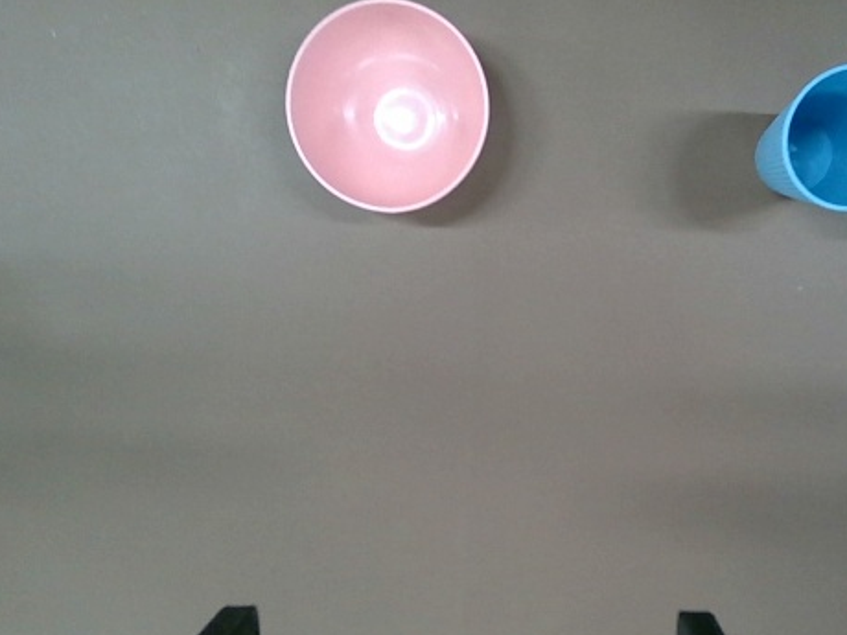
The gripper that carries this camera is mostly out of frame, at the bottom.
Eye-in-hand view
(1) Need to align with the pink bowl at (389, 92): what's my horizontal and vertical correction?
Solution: Left: 0.080 metres, up: 0.214 metres.
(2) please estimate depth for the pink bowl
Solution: Approximately 0.505 metres.
